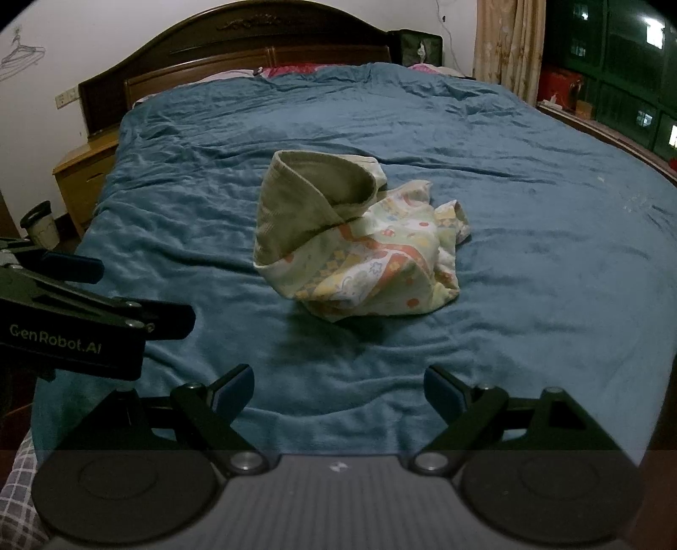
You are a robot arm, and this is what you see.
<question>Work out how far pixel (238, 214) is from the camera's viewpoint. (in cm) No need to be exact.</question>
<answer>Roughly 44 cm.</answer>
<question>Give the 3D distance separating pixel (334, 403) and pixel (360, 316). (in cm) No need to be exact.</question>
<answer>~8 cm</answer>
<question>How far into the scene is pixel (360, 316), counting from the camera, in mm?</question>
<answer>I'd say 270 mm.</answer>
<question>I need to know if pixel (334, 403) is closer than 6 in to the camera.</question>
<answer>no</answer>
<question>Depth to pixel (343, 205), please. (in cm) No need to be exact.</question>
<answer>About 23 cm from the camera.</answer>
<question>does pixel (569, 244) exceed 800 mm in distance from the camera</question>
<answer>no</answer>
